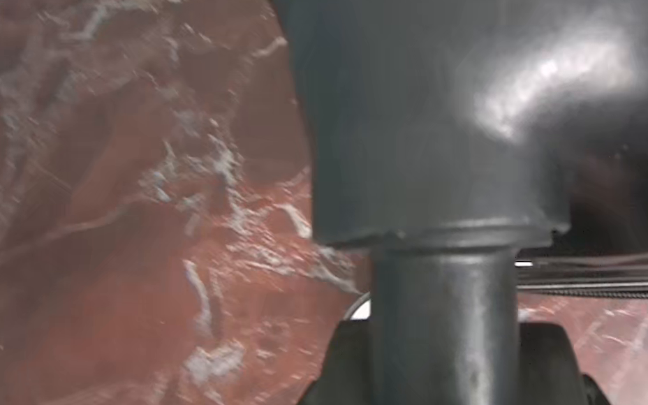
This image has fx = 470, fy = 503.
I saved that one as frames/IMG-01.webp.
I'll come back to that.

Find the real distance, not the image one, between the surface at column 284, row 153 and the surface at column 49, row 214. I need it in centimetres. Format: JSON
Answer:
{"value_cm": 14.4}
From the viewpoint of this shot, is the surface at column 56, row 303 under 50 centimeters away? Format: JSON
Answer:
{"value": true}
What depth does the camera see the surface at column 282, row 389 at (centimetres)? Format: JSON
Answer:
{"value_cm": 30.1}
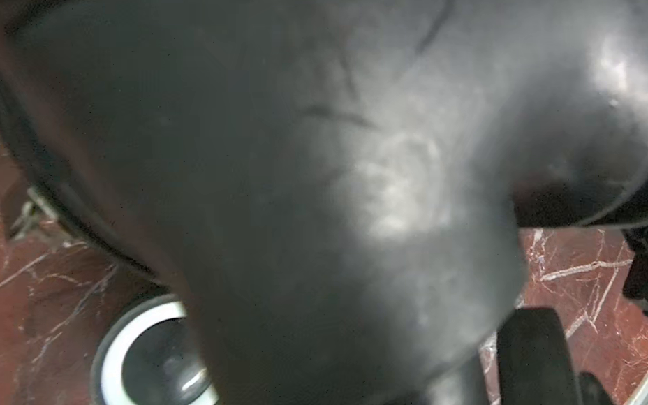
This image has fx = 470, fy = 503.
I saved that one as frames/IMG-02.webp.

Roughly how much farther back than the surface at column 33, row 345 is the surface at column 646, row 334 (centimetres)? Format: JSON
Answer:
{"value_cm": 14.3}
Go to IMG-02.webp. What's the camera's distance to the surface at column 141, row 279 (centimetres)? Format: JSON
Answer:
{"value_cm": 26.0}
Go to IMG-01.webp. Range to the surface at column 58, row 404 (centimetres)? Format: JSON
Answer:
{"value_cm": 33.1}
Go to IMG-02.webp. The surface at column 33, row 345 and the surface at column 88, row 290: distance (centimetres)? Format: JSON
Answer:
{"value_cm": 2.6}
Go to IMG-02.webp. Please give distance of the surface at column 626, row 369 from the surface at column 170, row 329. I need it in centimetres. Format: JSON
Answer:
{"value_cm": 37.2}
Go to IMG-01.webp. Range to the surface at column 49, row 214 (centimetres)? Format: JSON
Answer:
{"value_cm": 34.6}
